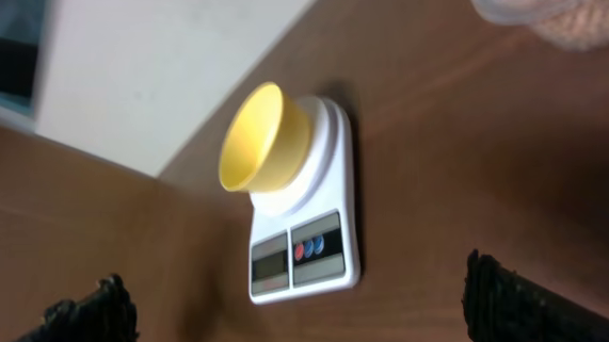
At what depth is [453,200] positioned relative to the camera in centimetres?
24.2

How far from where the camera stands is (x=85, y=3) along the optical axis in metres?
0.616

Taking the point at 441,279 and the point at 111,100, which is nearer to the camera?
the point at 441,279

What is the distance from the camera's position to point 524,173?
0.213 m

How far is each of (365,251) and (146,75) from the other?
66.4 cm

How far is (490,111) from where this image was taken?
0.247 metres

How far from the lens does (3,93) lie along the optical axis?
34.93 inches

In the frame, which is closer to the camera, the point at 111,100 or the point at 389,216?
the point at 389,216

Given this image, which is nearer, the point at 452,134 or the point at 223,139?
the point at 452,134

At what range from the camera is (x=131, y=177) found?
3.494 ft

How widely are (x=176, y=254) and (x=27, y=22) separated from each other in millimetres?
589

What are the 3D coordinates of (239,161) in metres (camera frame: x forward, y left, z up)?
(0.394, 0.075, 0.011)

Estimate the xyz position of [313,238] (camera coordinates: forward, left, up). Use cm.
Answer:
(31.5, -0.7, -6.1)

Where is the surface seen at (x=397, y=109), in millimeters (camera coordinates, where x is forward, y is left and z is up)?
(324, -85, 57)

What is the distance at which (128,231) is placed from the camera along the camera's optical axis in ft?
3.216

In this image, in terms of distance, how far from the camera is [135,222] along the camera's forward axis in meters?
1.005

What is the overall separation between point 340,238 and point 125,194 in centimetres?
93.8

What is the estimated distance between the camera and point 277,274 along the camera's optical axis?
1.115ft

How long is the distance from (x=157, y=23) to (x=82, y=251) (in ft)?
2.098

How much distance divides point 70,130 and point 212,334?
0.808 m

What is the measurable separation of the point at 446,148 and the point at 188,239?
515mm

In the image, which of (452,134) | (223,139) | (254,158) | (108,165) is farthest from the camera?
(108,165)

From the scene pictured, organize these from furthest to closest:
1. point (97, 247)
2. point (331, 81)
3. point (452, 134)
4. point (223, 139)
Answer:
point (97, 247), point (223, 139), point (331, 81), point (452, 134)
